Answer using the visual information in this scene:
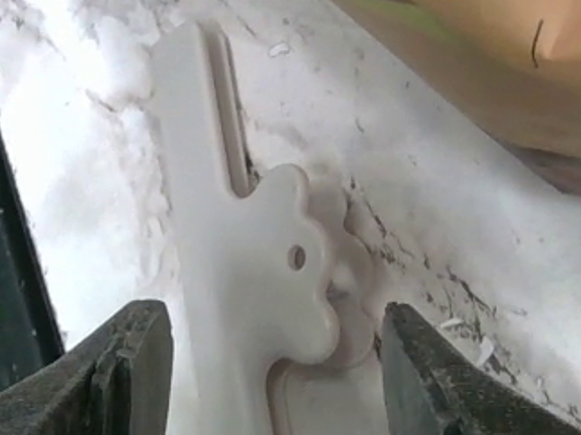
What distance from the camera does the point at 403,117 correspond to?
0.633ft

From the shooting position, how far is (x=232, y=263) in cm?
18.5

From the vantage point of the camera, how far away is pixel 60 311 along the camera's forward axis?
0.21 metres

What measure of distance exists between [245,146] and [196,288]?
39 millimetres

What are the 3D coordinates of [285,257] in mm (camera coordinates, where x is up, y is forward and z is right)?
(-9, 175, -1)

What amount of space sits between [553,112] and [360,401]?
0.09 metres

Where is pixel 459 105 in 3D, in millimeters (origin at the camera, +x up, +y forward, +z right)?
(21, 143, 31)

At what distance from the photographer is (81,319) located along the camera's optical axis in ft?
0.69

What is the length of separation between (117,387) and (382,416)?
0.09 metres

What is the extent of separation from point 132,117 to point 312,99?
0.05 metres

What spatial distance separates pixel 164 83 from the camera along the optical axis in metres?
0.21

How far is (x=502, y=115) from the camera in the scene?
13.1cm

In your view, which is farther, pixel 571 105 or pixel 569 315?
pixel 569 315

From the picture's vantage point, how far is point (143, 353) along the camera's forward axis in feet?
0.40

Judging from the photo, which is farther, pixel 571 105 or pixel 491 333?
pixel 491 333

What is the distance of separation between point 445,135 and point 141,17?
0.321 ft

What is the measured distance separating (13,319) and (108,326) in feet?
0.32

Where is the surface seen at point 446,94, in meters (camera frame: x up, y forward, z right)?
(0.023, 0.144, 0.029)

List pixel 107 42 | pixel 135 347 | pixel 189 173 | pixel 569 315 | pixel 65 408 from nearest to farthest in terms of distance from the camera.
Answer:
pixel 65 408 → pixel 135 347 → pixel 569 315 → pixel 189 173 → pixel 107 42

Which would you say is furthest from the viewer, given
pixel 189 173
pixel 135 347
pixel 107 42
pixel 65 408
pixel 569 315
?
pixel 107 42

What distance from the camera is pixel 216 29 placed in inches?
8.53

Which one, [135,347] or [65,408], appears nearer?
[65,408]

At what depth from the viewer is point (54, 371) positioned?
0.354ft
